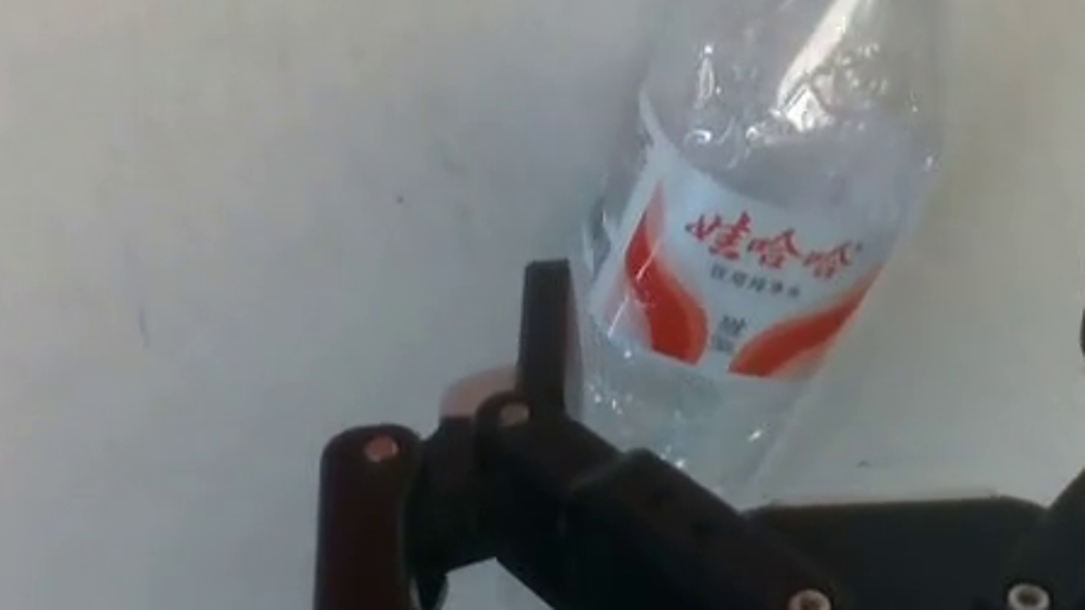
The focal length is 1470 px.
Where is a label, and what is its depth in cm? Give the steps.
Position in the image: (718, 279)
Opposite edges: (622, 214), (837, 336)
Apparent span = sqrt((837 - 622)^2 + (336 - 214)^2) = 247 px
Real span ≈ 5.5 cm
Depth = focal length * real span / apparent span = 1470 * 5.5 / 247 = 32.7 cm
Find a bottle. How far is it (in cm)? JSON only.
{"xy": [773, 170], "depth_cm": 29.3}
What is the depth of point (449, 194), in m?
0.363
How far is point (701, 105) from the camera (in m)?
0.292
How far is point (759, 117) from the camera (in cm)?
28.9
